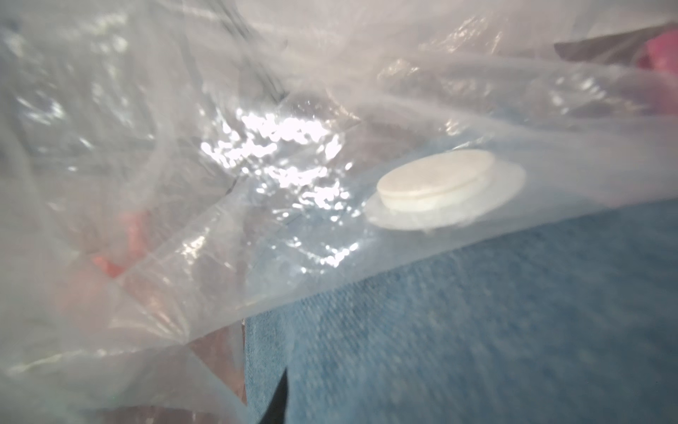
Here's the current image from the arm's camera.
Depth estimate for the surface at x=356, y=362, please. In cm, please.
7.2 cm
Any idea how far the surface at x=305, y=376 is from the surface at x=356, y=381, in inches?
0.6 in
